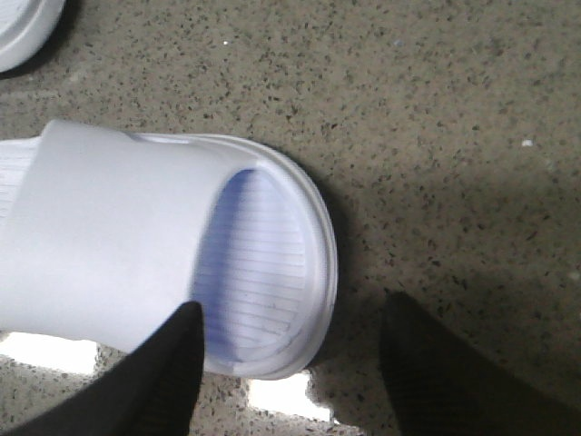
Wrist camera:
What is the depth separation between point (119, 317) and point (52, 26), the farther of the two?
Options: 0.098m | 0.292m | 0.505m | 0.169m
0.098m
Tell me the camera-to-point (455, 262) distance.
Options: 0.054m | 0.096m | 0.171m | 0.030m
0.171m
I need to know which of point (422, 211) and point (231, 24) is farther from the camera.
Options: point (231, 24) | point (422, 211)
point (231, 24)
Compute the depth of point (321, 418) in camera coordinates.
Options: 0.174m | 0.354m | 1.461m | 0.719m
0.174m
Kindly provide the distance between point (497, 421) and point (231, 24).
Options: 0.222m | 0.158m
0.222m
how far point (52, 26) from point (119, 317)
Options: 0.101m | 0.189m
0.189m
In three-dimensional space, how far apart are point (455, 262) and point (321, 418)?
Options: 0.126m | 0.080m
0.080m
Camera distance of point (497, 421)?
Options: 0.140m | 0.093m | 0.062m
0.062m
